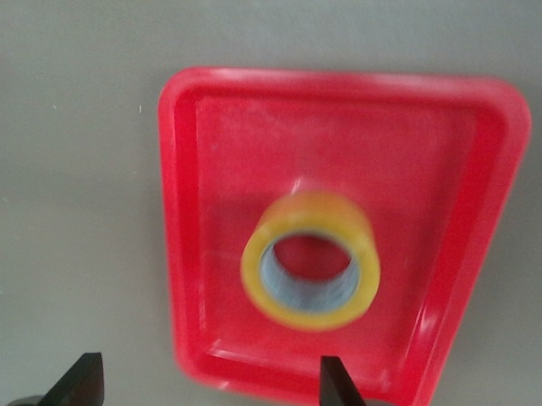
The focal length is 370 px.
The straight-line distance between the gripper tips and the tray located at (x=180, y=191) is 19 cm.
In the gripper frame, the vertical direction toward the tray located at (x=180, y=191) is up.
